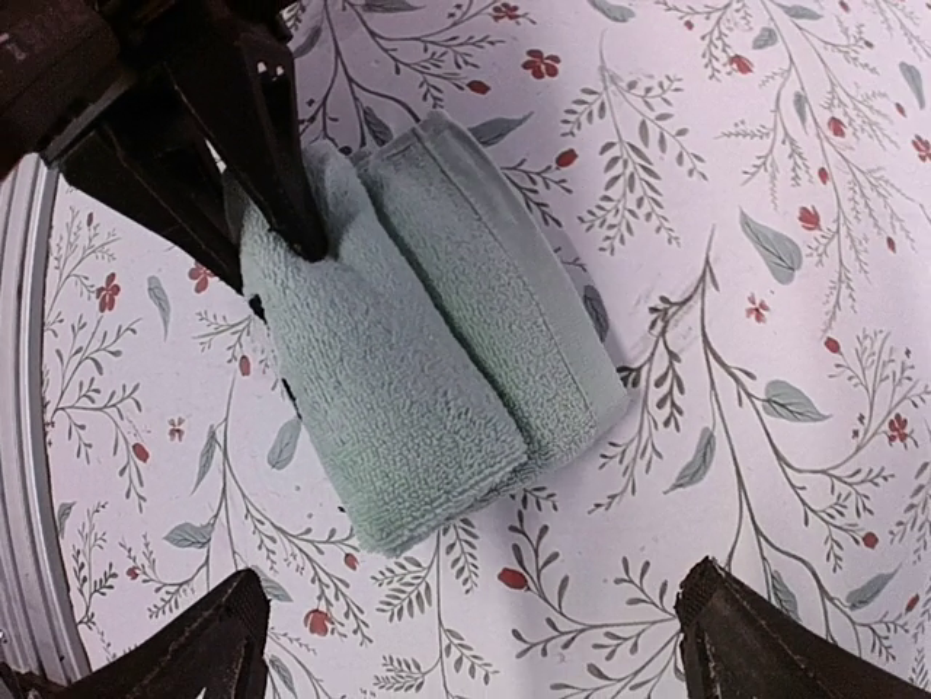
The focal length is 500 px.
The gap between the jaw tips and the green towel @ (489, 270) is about 10.0cm.
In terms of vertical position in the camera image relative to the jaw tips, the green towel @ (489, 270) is further up.
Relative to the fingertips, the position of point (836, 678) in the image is lower.
